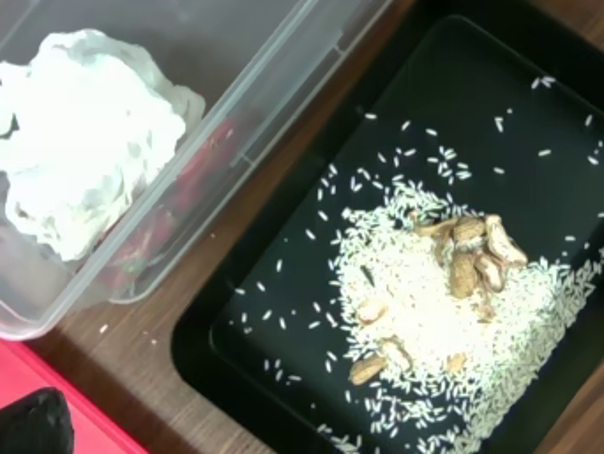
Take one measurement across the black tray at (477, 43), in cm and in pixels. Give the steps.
Actual size ≈ 19.5 cm
Edges: (308, 153), (594, 366)
Size in pixels = √((594 - 308)² + (366 - 153)²) = 357 px
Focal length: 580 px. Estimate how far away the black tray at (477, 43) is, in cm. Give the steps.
Distance = focal length × actual size / size in pixels = 580 × 19.5 / 357 = 31.7 cm
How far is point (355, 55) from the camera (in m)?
0.342
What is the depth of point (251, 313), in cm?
33.7
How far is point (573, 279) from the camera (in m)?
0.326
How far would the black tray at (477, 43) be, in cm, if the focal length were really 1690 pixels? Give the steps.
Distance = focal length × actual size / size in pixels = 1690 × 19.5 / 357 = 92.3 cm
